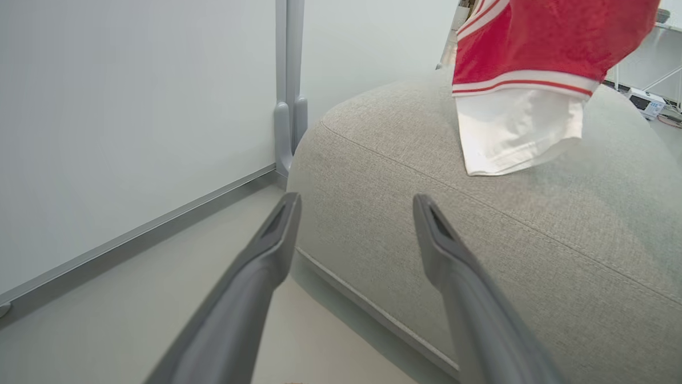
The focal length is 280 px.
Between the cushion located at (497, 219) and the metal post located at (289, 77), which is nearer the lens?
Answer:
the cushion
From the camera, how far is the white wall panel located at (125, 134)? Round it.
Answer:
43 cm
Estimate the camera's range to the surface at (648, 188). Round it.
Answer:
29 cm
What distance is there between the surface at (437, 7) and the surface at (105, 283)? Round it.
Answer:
132 cm
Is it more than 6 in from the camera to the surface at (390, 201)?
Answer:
yes
